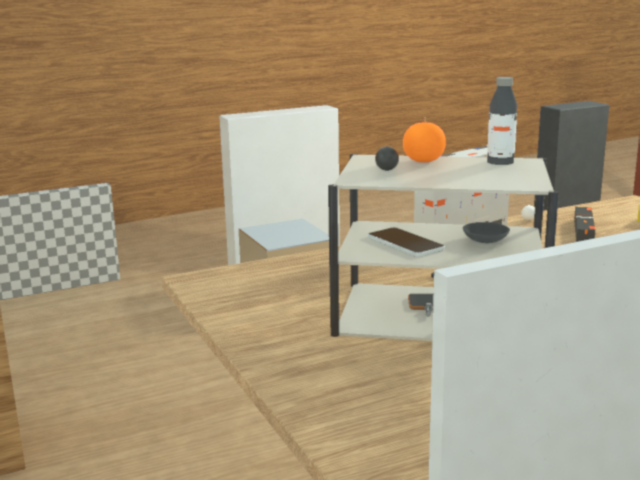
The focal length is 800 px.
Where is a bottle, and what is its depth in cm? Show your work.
Location: (502, 124)
Edges: (500, 164), (504, 77)
Size in pixels = √((504 - 500)² + (164 - 77)²) = 87 px
True size ≈ 16.0 cm
Distance = focal length · true size / size in pixels = 800 · 16.0 / 87 = 147.1 cm
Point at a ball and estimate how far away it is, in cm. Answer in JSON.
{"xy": [387, 158], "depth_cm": 146.6}
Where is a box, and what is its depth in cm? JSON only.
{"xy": [584, 224], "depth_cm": 197.7}
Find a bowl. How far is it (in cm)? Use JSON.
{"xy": [486, 231], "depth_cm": 156.4}
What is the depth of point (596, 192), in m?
3.730
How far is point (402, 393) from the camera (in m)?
1.277
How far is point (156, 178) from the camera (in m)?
4.862
